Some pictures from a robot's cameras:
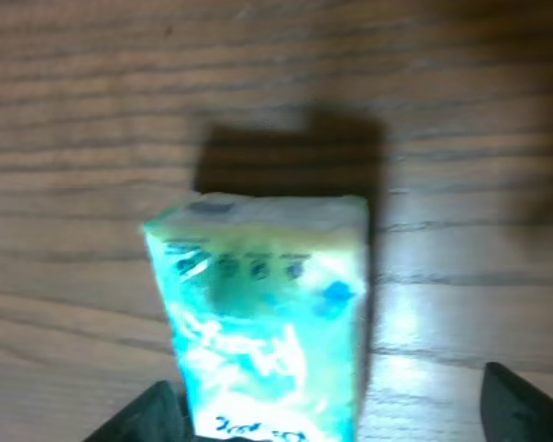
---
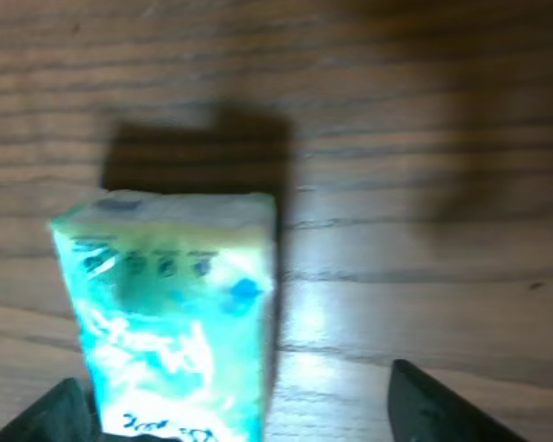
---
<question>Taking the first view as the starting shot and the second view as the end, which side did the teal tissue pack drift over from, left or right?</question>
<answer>right</answer>
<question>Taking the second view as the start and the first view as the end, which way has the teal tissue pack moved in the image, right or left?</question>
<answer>right</answer>
